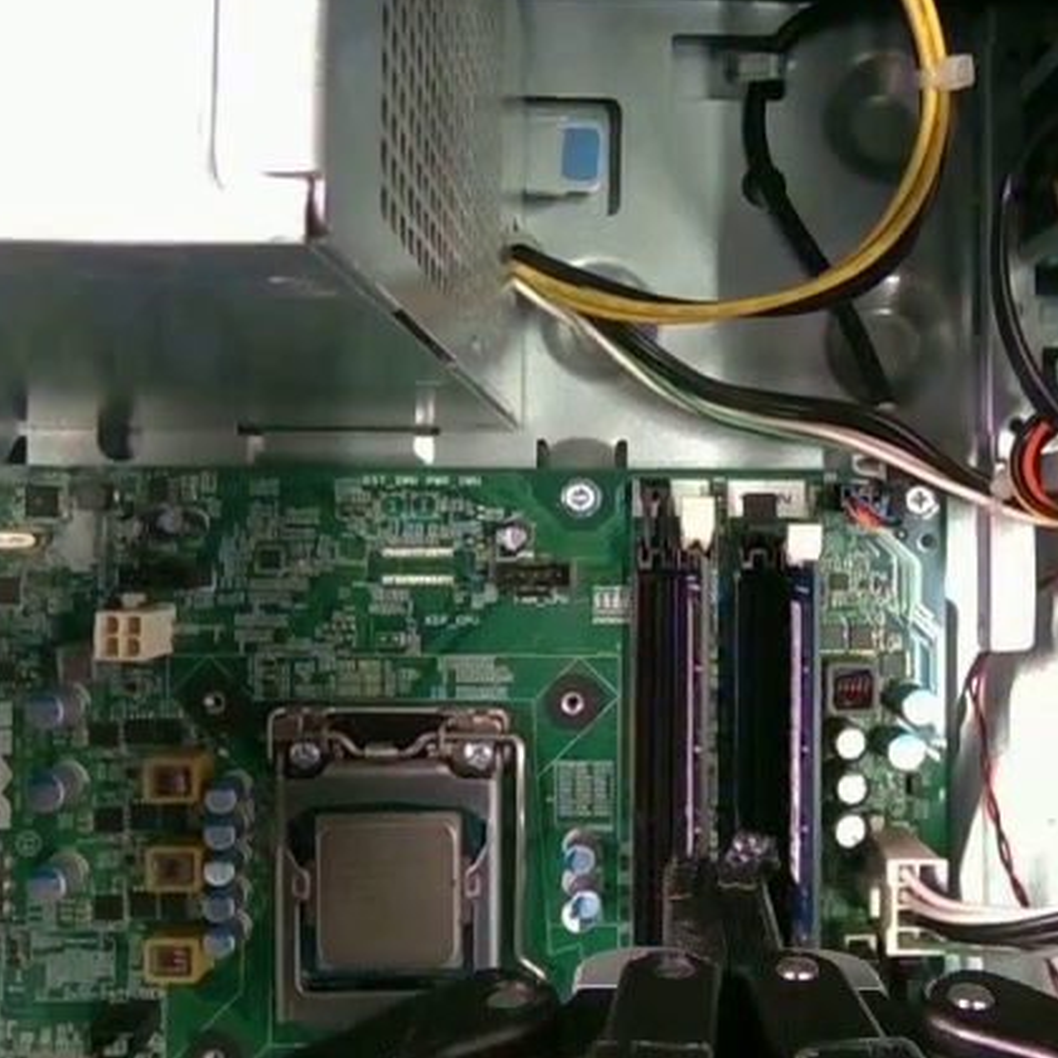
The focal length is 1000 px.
<question>Before grasping, the arm should get the green motherboard located at <358, 570> into the image centre. Should the camera yaw right or left?</question>
<answer>left</answer>
<question>Which of the image's two halves, left or right, should you print if you want the part of the green motherboard located at <358, 570> in the print?</question>
<answer>left</answer>
